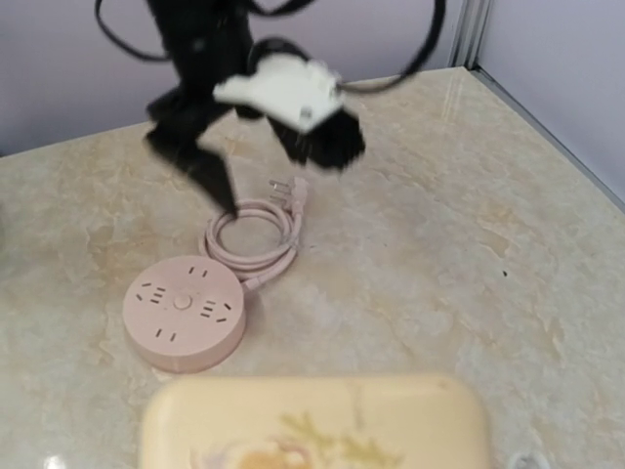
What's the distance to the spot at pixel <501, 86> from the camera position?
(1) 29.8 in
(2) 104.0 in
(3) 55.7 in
1

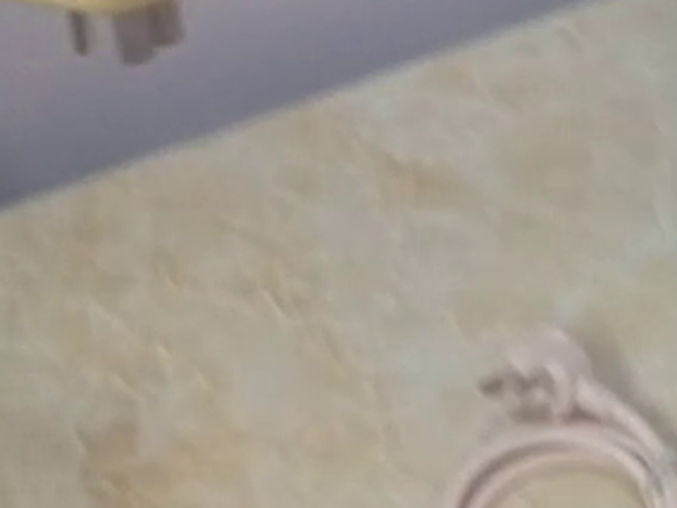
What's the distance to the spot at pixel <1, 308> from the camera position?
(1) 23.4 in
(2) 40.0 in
1

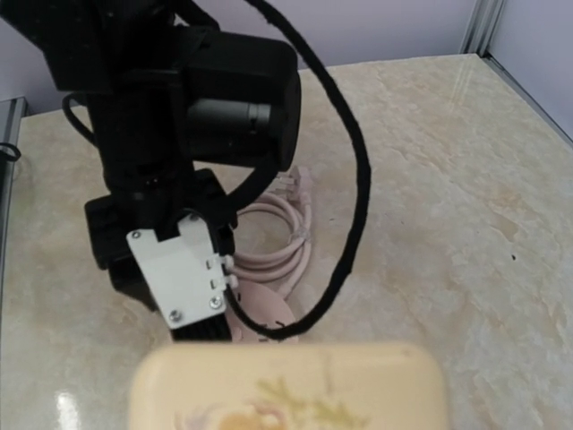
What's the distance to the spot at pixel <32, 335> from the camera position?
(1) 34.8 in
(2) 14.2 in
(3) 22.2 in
2

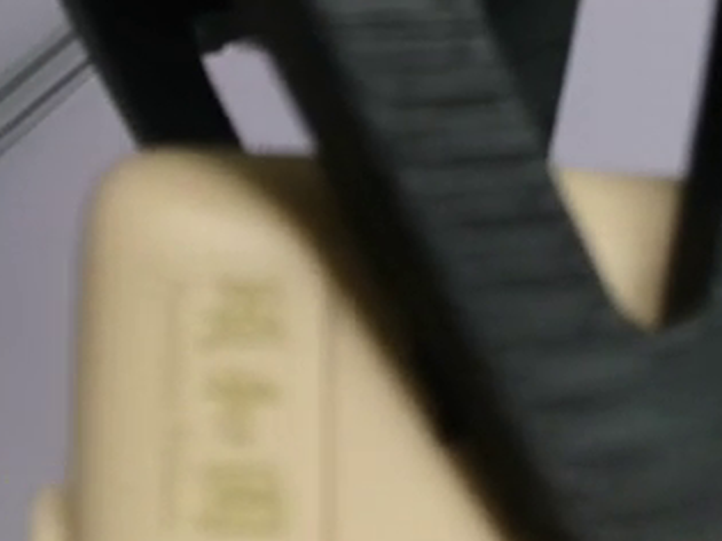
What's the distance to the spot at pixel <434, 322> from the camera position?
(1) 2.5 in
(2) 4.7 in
1

